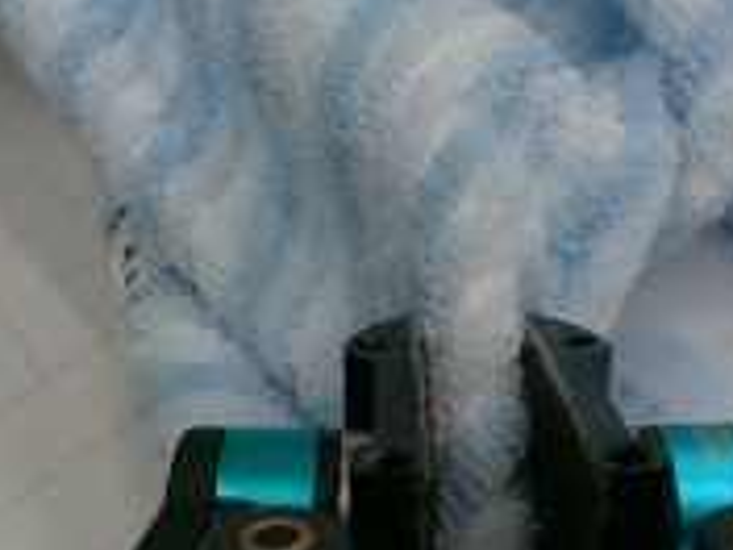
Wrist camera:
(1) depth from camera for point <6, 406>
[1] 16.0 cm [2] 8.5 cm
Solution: [1] 16.0 cm
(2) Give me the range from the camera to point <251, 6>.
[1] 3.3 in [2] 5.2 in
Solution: [2] 5.2 in
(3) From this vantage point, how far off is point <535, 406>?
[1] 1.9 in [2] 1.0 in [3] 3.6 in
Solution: [3] 3.6 in
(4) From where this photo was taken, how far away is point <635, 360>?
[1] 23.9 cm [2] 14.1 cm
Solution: [2] 14.1 cm
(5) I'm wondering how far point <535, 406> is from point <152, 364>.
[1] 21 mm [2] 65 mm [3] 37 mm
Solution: [2] 65 mm
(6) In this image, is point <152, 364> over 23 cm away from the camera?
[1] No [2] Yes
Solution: [1] No
